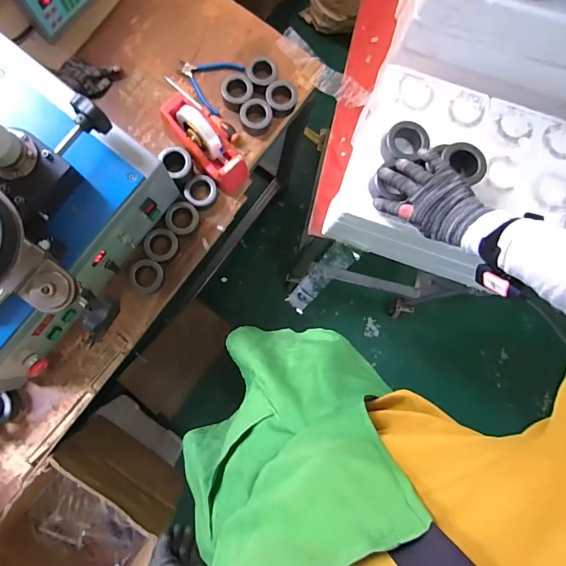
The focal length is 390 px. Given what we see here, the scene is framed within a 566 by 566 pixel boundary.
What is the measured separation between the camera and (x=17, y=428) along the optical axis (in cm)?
71.7

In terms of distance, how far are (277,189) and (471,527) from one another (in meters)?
1.327

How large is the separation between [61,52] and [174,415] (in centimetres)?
111.8

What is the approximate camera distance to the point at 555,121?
2.267 feet

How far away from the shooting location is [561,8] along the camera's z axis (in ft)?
1.915

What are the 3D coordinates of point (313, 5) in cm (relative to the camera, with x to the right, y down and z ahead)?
(11.0, -107.7, 149.1)

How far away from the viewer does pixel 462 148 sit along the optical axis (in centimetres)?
59.0

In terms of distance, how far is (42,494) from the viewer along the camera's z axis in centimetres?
91.8

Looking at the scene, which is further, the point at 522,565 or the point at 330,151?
the point at 330,151

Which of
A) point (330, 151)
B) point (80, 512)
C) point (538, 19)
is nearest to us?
point (538, 19)

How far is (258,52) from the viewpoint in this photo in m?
0.866

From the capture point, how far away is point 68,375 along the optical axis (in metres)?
0.746

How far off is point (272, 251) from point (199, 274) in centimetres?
30.1

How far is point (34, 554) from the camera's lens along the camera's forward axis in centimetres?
90.0

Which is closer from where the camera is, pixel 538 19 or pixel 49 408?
pixel 538 19

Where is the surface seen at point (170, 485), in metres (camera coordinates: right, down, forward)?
(-0.273, 0.484, 0.916)

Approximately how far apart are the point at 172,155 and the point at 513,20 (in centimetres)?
59.7

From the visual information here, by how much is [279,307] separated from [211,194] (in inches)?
30.03

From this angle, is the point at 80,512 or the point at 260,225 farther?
the point at 260,225

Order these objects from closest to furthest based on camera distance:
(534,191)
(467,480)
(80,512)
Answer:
(467,480), (534,191), (80,512)

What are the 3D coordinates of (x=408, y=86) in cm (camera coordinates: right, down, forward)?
(21.1, -33.6, 67.2)

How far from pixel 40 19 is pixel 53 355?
697 mm

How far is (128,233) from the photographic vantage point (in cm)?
68.6
